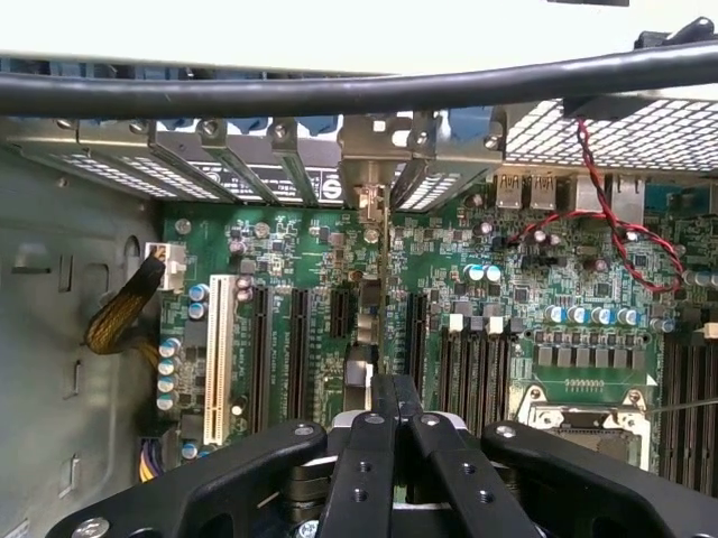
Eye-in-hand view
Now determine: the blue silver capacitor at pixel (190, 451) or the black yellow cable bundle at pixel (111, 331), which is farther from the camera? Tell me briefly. My answer is the blue silver capacitor.
